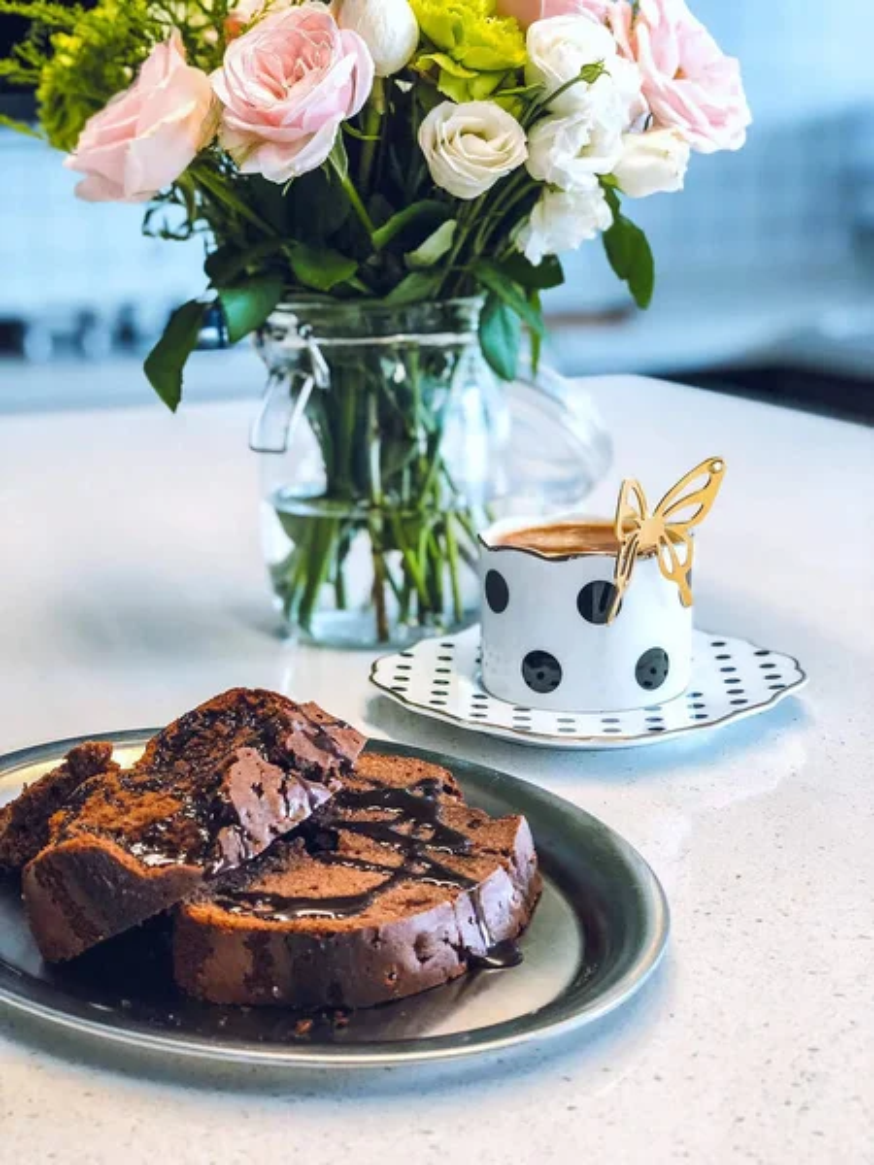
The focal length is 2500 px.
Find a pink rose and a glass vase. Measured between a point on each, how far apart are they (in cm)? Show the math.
Pink rose: at (146, 131), depth ≈ 88.2 cm
Glass vase: at (377, 466), depth ≈ 99.5 cm
Gap across the image ≈ 13.8 cm
Depth gap = 99.5 − 88.2 = 11.3 cm
Total distance = √(gap across the image² + depth gap²) = √(13.8² + 11.3²) = 17.8 cm
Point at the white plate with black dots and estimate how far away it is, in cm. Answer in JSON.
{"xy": [698, 709], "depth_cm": 88.1}
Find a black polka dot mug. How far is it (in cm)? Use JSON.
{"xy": [577, 620], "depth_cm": 87.9}
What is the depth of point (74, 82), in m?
0.985
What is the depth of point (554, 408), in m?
1.123
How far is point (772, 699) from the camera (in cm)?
87.8
